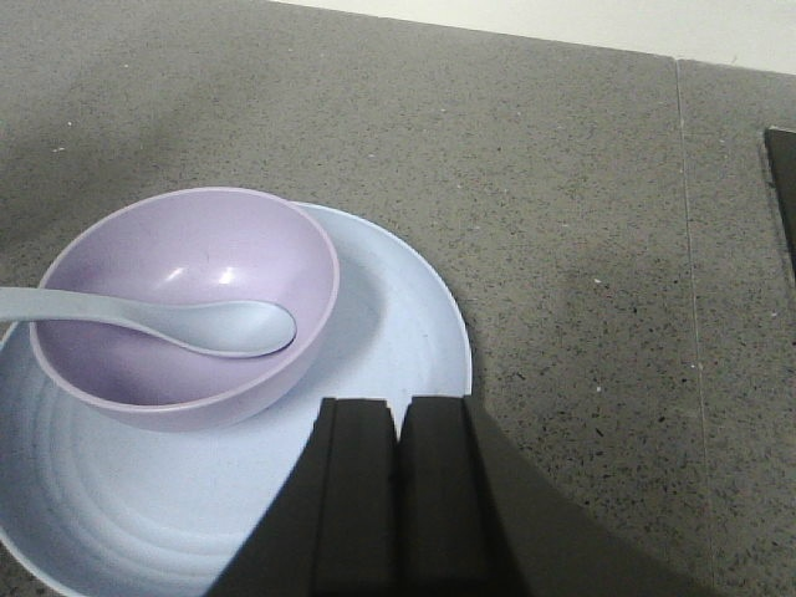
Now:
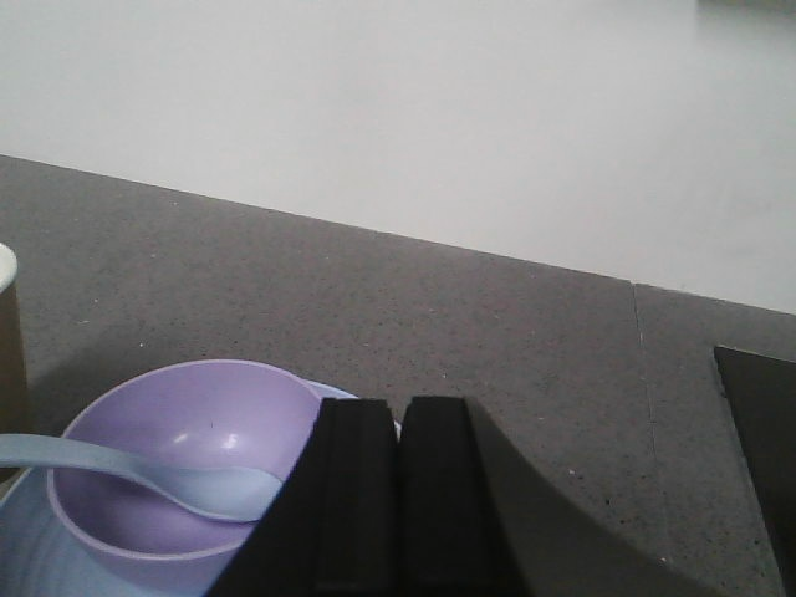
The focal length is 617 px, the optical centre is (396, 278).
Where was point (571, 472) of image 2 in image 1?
[597, 281]
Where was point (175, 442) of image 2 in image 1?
[170, 277]
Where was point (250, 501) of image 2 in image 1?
[258, 335]
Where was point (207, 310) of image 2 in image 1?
[192, 127]
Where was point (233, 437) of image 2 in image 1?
[232, 269]
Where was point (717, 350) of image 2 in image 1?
[768, 133]
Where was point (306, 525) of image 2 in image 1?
on the gripper
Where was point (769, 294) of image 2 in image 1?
out of view
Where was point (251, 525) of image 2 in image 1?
[262, 358]
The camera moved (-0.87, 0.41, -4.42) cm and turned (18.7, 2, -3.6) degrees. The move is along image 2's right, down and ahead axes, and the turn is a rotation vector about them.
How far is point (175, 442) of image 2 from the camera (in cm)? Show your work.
Same point in image 1: (170, 277)
Lens distortion: small
With the camera's turn undone = (170, 277) rotated by (-18.7, -2, 3.6) degrees = (127, 471)
Shift in x = 127 - 175 = -48 px
Pixels from centre = 127 - 396 = -269 px
Depth = (focal length * move right - pixels from centre * move ahead) / shift = (617 * (-0.87) - (-269) * (-4.42)) / (-48) = (-536.79 - 1188.98) / (-48) = -1725.77 / (-48) = 36.0 cm
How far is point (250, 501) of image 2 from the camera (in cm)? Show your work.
Same point in image 1: (258, 335)
Lens distortion: small
With the camera's turn undone = (258, 335) rotated by (-18.7, -2, 3.6) degrees = (211, 543)
Shift in y = 543 - 501 = 42 px
Pixels from centre = 543 - 278 = 265 px
Depth = (focal length * move down - pixels from centre * move ahead) / shift = (617 * 0.41 - 265 * (-4.42)) / 42 = (252.97 - (-1171.3)) / 42 = 1424.27 / 42 = 33.9 cm
